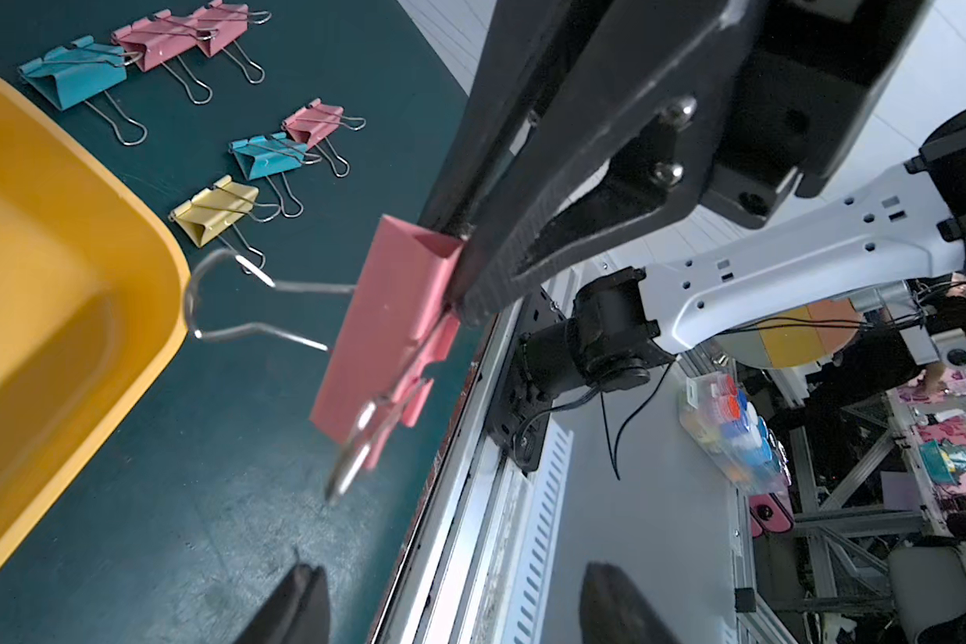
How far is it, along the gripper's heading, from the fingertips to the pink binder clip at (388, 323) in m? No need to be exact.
about 0.03 m

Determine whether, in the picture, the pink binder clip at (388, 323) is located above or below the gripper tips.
above

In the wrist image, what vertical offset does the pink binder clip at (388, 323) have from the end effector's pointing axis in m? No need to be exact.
up by 0.03 m

